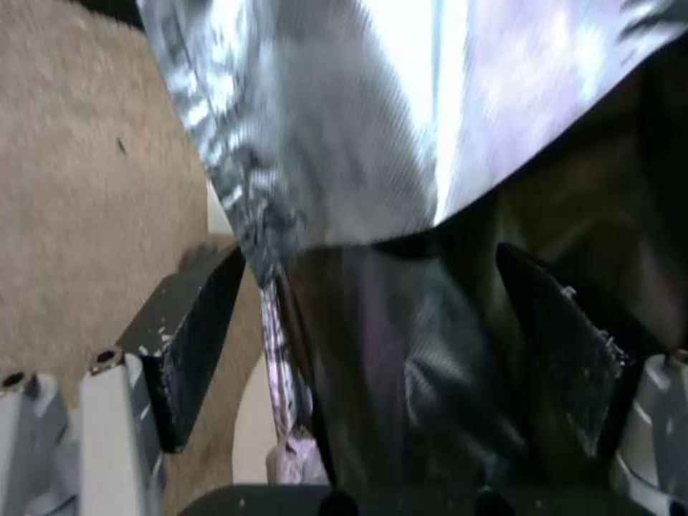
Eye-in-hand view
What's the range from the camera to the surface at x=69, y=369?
285 mm
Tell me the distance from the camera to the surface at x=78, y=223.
323 mm
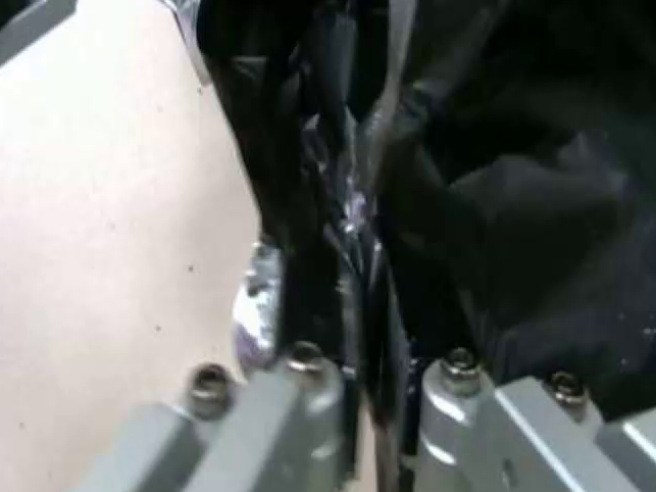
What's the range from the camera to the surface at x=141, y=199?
403 mm
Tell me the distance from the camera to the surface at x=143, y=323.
460 mm
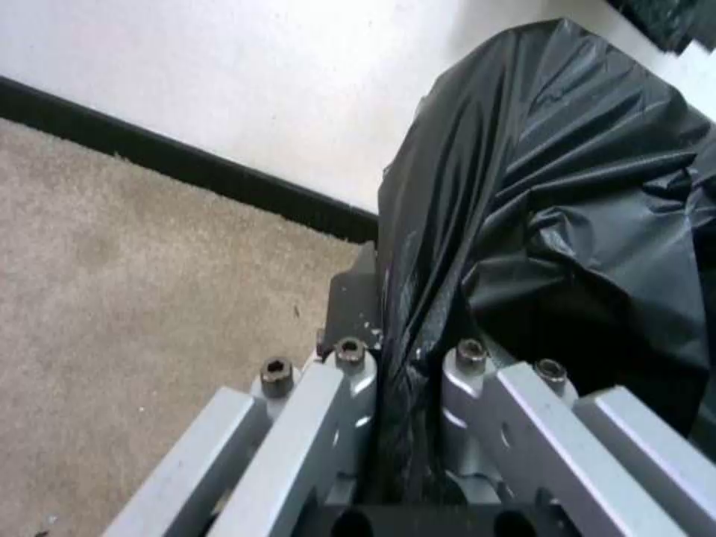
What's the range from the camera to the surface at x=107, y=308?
456 mm
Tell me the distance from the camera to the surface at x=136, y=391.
419 mm
